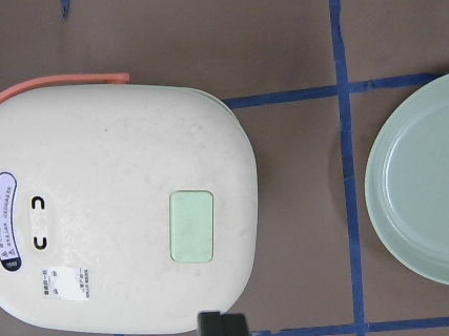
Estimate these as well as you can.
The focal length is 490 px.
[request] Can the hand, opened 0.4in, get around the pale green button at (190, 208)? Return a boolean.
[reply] False
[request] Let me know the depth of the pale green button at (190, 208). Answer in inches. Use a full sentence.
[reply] In camera coordinates, the pale green button at (190, 208) has a depth of 11.4in.
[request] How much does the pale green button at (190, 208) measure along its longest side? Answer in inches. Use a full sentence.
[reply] Measured along its longest side, the pale green button at (190, 208) is about 1.7in.
